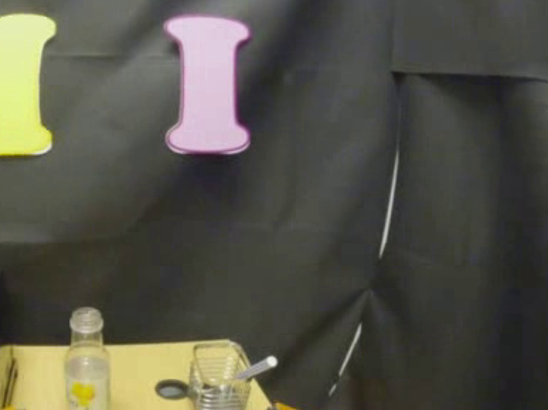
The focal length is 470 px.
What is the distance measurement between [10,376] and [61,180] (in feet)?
1.31

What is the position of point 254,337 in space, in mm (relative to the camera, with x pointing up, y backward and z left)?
(-326, -959, 34)

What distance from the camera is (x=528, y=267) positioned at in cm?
69.5

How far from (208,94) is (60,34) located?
0.30m

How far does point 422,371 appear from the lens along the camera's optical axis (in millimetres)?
870

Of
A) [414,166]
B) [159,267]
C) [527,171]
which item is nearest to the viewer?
[527,171]

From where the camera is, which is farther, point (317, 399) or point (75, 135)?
point (317, 399)

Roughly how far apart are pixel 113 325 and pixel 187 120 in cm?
47.4

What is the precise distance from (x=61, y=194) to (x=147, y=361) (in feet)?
1.21

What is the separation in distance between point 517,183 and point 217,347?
60.0cm

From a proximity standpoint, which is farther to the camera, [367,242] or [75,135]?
[367,242]

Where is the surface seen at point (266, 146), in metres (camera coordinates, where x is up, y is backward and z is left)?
(0.131, -0.900, 0.011)

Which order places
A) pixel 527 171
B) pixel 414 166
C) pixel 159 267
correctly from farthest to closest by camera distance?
1. pixel 414 166
2. pixel 159 267
3. pixel 527 171

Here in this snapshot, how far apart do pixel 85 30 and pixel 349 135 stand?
1.914 ft

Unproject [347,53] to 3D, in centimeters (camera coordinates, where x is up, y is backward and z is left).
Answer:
(37.4, -94.7, -17.9)

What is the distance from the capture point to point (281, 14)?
85.3 cm

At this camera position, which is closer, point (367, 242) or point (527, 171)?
point (527, 171)

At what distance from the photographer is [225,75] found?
0.83 meters

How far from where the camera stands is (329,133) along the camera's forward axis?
95.6 centimetres

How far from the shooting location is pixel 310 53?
0.92 meters

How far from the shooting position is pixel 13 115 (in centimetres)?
68.9

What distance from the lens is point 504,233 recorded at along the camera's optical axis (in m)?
0.75

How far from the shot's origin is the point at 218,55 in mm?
820
